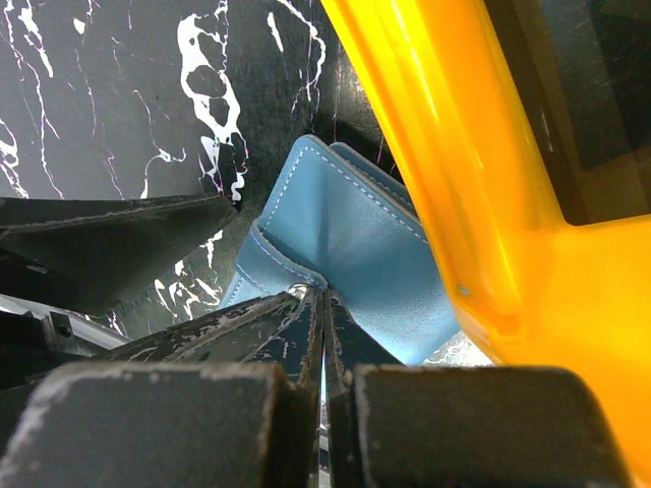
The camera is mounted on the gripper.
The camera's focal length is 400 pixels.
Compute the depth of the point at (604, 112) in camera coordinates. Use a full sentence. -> The distance from the camera to the point at (604, 112) comes out to 9.2 centimetres.
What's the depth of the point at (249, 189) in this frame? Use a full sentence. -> Along the camera's viewing axis, the point at (249, 189) is 16.2 centimetres out.
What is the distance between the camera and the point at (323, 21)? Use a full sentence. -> The distance between the lens and the point at (323, 21) is 11.7 centimetres.
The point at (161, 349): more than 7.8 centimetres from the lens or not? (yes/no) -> yes
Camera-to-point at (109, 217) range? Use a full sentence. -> From the viewpoint of this photo, the point at (109, 217) is 13.7 centimetres away.
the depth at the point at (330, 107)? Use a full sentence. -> As far as I can tell, the point at (330, 107) is 12.9 centimetres from the camera.
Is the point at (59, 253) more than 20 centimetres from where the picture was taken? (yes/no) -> no
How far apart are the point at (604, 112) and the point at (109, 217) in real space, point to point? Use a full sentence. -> A straight line from the point at (604, 112) to the point at (109, 217) would be 15.0 centimetres long.
